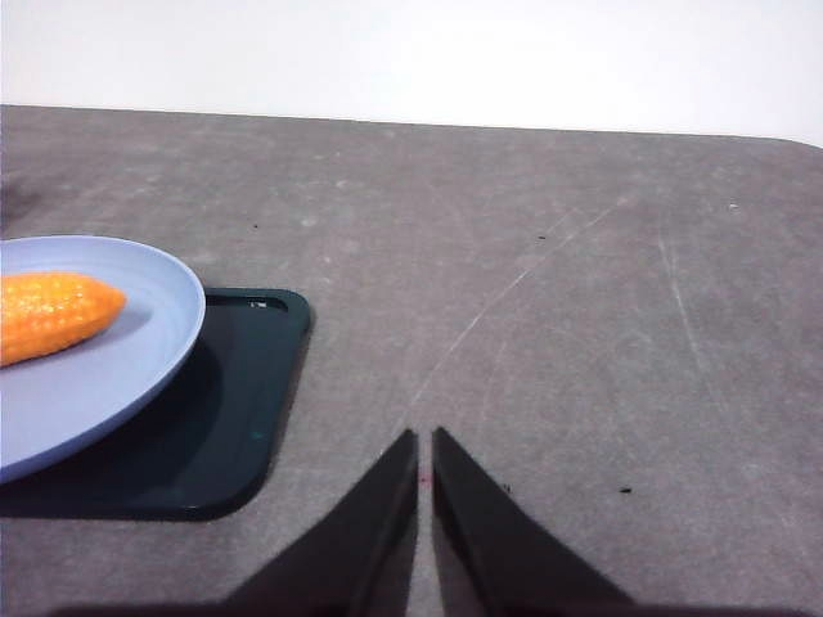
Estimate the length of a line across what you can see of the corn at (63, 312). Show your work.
Physical size ≈ 4.1 cm
Endpoints: (63, 273), (63, 348)
Size in the image = 348 − 273 = 75 px
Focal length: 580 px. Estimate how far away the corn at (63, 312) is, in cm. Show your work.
Distance from the camera = focal length × physical size / size in the image = 580 × 4.1 / 75 = 31.7 cm
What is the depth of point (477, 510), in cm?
8.5
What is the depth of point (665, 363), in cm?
34.2
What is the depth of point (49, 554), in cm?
22.2
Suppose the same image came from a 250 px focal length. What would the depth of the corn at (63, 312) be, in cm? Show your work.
Distance from the camera = focal length × physical size / size in the image = 250 × 4.1 / 75 = 13.7 cm
